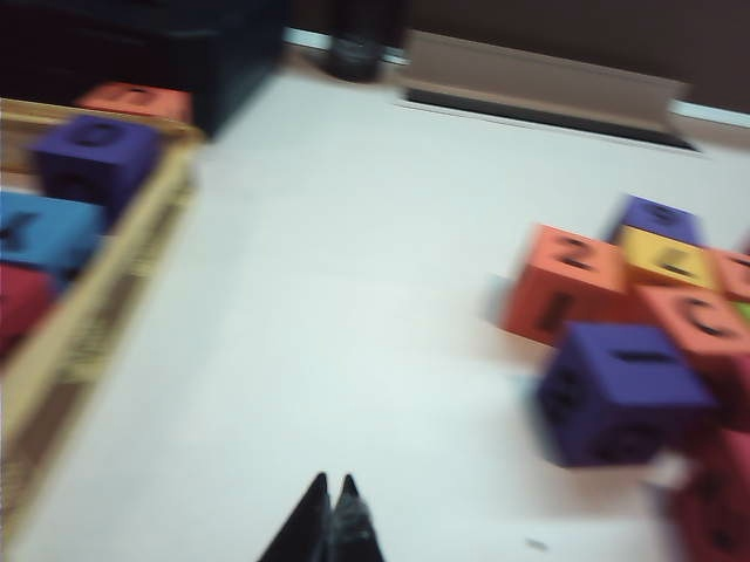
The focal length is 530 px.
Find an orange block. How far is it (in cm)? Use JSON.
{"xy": [571, 280], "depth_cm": 29.1}
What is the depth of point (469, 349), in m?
0.304
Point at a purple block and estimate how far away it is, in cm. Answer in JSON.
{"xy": [621, 395], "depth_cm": 22.5}
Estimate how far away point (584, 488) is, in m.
0.245
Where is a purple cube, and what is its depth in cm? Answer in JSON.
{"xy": [673, 223], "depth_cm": 36.6}
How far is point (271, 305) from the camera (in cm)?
30.3
